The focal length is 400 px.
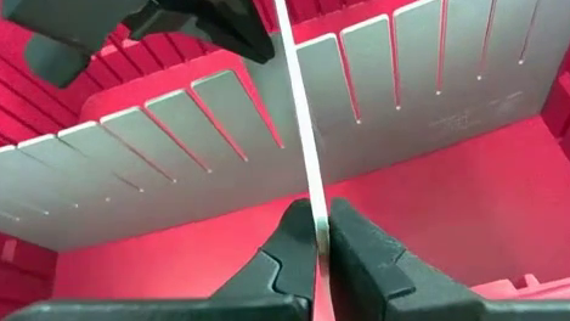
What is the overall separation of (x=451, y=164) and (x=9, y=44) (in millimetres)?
487

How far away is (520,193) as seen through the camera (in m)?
0.341

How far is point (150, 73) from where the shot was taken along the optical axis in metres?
0.534

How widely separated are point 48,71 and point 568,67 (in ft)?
1.208

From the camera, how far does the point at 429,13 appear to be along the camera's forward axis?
0.771 feet

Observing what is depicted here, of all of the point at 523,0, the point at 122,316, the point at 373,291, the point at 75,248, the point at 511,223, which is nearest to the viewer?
the point at 122,316

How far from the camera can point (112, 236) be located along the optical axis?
1.360 ft

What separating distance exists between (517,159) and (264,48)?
0.842ft

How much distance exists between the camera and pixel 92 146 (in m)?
0.275

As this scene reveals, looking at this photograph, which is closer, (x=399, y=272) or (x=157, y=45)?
(x=399, y=272)

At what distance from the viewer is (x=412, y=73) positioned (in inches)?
10.95

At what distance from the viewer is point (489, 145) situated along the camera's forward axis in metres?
0.369

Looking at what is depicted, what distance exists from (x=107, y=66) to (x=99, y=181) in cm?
25.6

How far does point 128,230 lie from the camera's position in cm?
40.8

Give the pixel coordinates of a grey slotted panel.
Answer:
(289, 94)

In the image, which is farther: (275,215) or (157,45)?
(157,45)

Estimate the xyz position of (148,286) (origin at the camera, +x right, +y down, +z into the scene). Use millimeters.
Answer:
(-136, 125, 395)

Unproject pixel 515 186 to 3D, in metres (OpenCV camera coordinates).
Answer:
(0.202, 0.023, 0.345)
